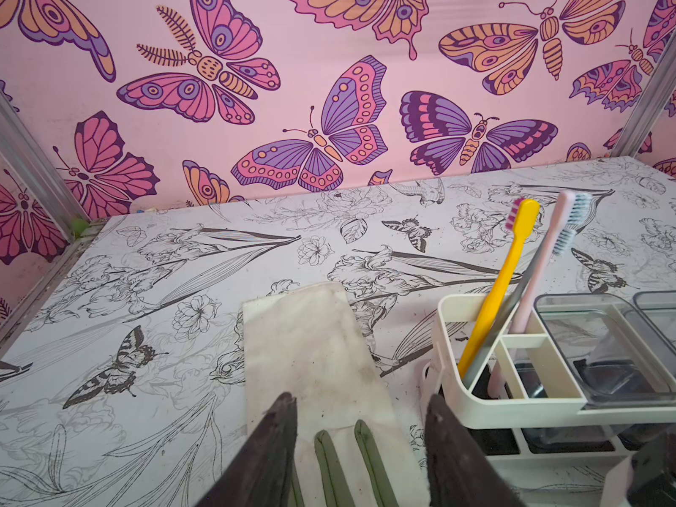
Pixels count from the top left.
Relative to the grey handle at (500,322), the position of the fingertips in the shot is lower.
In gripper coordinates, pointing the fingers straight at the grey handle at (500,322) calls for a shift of 0.10 m to the right and 0.05 m down.
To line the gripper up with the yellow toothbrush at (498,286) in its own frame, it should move 0.10 m to the right and 0.03 m down.
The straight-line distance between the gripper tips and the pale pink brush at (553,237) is 0.16 m.
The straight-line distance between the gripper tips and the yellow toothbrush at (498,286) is 0.16 m.
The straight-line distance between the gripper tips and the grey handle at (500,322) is 0.15 m.
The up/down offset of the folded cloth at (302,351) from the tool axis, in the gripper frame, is 0.14 m down.
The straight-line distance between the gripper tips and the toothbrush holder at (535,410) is 0.13 m.
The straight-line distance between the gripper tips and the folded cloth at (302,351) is 0.23 m.
